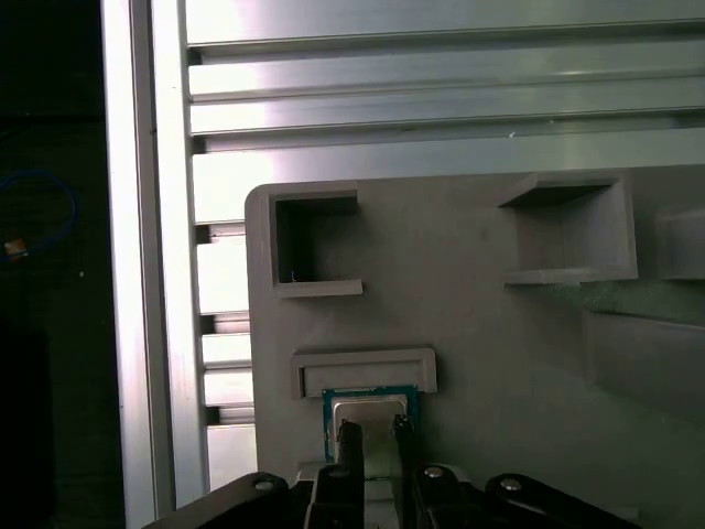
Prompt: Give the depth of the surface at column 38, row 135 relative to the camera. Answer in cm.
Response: 105.4 centimetres, roughly.

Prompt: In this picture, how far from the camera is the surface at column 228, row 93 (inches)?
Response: Estimated at 7.7 inches.

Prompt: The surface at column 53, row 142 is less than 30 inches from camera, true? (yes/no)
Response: no

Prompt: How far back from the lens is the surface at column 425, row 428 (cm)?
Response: I'd estimate 18.4 centimetres.

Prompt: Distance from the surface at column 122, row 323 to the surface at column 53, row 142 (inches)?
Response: They're about 44.1 inches apart.

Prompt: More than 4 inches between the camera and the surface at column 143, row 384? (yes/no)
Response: yes

